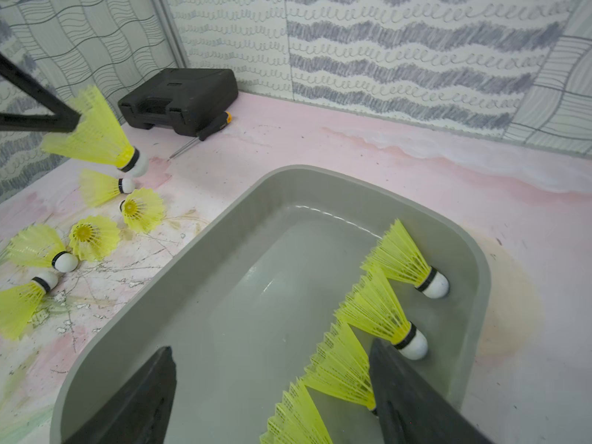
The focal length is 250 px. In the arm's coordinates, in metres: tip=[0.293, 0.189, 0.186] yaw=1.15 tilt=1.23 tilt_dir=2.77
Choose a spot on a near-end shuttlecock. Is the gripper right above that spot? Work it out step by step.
Near-end shuttlecock: pixel (35, 248)
Going straight down, the gripper lands at: (292, 413)
Offset right in the picture: about -0.358 m
Offset up in the picture: about 0.183 m
Picture right, in the arm's axes = (cos(yaw), sin(yaw)) = (cos(1.15), sin(1.15)) = (0.408, 0.913)
Picture up, in the arm's axes = (-sin(yaw), cos(yaw)) = (-0.913, 0.408)
Move = offset right * picture right + offset up * picture up = -0.358 * (0.408, 0.913) + 0.183 * (-0.913, 0.408) = (-0.313, -0.252) m
Target = tip + move = (0.293, 0.189) + (-0.313, -0.252) = (-0.020, -0.063) m
Length of the move = sqrt((-0.313)^2 + (-0.252)^2) = 0.402 m
Lined up (within 0.02 m)? 0.402 >= 0.02, so no
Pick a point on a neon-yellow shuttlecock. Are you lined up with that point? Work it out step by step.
Neon-yellow shuttlecock: pixel (94, 236)
Going straight down, the gripper lands at: (292, 413)
Offset right in the picture: about -0.294 m
Offset up in the picture: about 0.212 m
Picture right, in the arm's axes = (cos(yaw), sin(yaw)) = (cos(1.15), sin(1.15)) = (0.408, 0.913)
Picture up, in the arm's axes = (-sin(yaw), cos(yaw)) = (-0.913, 0.408)
Move = offset right * picture right + offset up * picture up = -0.294 * (0.408, 0.913) + 0.212 * (-0.913, 0.408) = (-0.314, -0.182) m
Target = tip + move = (0.293, 0.189) + (-0.314, -0.182) = (-0.021, 0.007) m
Length of the move = sqrt((-0.314)^2 + (-0.182)^2) = 0.363 m
Lined up (within 0.02 m)? 0.363 >= 0.02, so no
